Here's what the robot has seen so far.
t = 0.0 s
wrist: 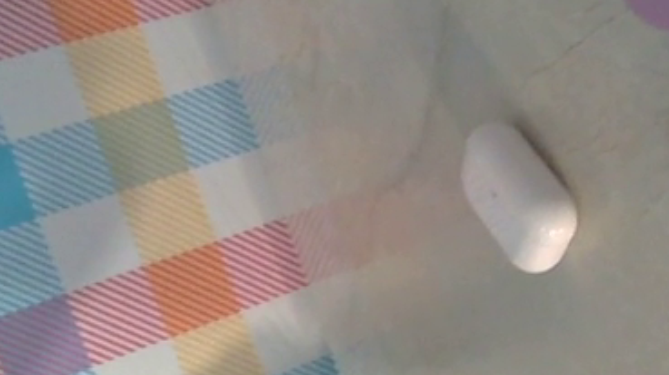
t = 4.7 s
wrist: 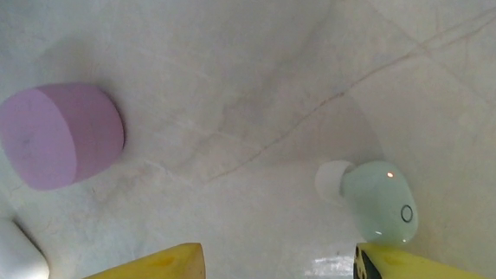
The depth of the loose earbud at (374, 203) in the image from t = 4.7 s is 9.0 centimeters.
